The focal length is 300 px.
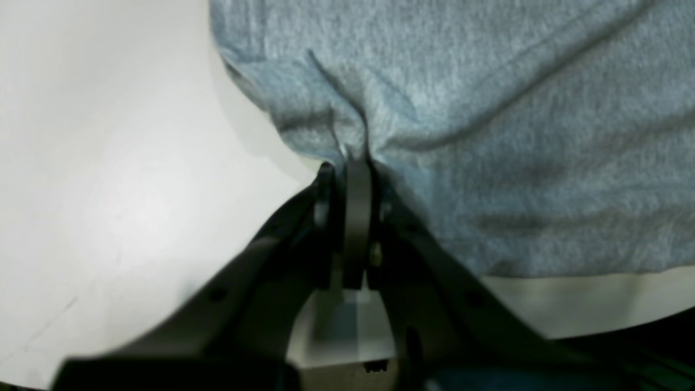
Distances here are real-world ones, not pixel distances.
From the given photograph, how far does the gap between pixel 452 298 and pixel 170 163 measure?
125 mm

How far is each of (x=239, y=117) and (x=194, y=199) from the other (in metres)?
0.041

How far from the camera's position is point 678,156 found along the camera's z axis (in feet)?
0.406

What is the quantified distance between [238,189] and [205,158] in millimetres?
19

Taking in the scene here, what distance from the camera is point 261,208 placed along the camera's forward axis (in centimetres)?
12.9

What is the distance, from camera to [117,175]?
0.410 feet

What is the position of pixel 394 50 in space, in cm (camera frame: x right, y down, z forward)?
(1.4, -5.2, 10.3)

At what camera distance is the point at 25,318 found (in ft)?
0.413

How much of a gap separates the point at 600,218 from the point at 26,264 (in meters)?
0.240

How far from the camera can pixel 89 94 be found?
120 millimetres

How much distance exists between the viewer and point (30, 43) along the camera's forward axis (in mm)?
115

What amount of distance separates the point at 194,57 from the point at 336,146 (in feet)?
0.243

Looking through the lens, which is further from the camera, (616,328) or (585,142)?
(616,328)

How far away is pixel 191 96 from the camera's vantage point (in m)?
0.125

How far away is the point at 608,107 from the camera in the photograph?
111 mm

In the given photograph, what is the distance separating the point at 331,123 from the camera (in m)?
0.105

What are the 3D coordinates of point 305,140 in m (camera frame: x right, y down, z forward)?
(-0.017, -0.021, 0.105)

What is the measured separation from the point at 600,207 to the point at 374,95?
0.099 meters

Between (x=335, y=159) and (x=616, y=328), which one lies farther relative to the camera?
(x=616, y=328)

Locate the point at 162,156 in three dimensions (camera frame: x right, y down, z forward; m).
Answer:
(-0.082, -0.018, 0.126)
